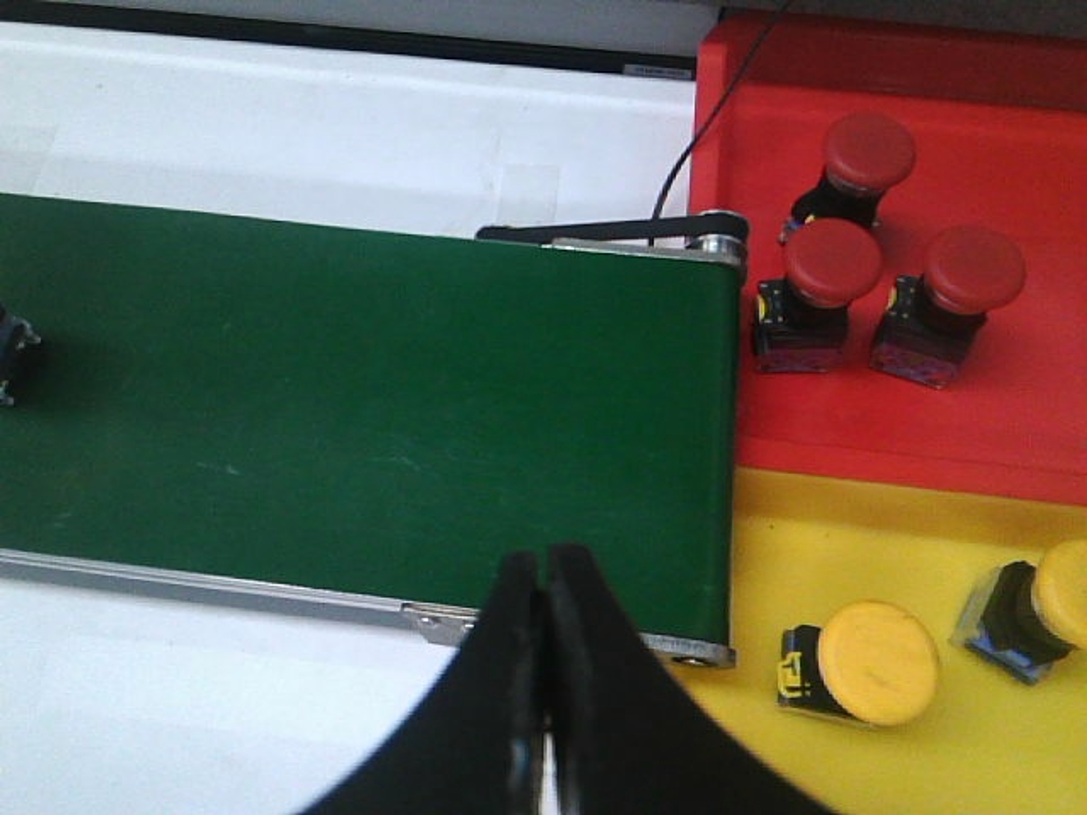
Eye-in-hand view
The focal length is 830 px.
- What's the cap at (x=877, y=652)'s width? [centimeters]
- 3.7 centimeters
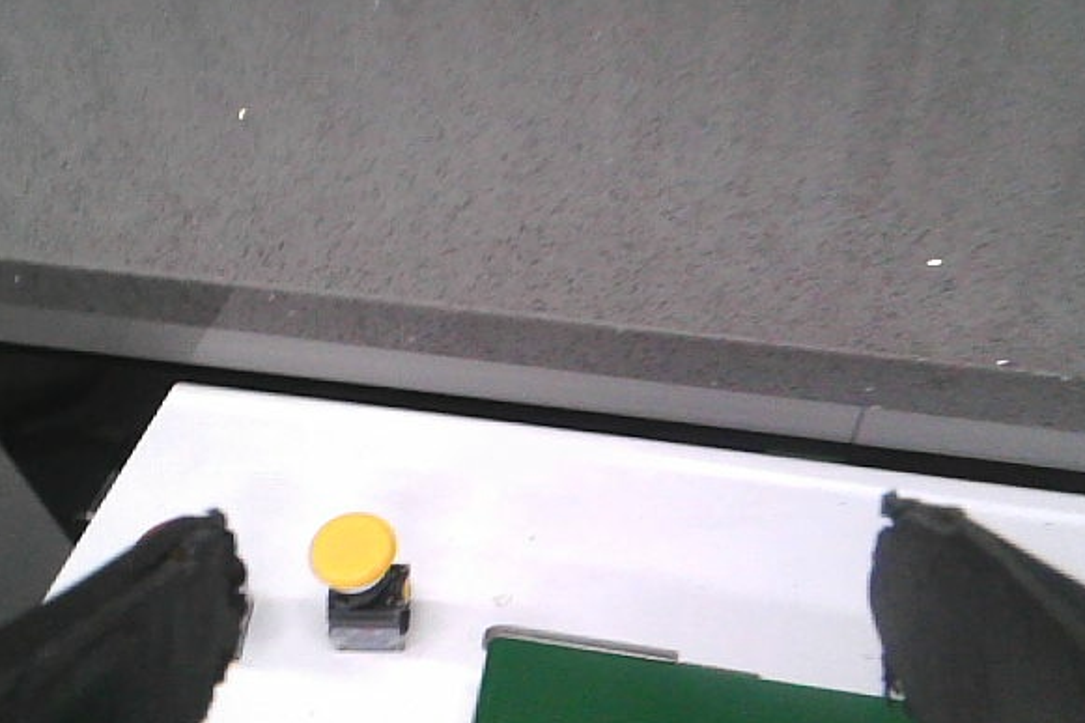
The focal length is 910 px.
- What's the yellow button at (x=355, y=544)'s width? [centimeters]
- 3.7 centimeters
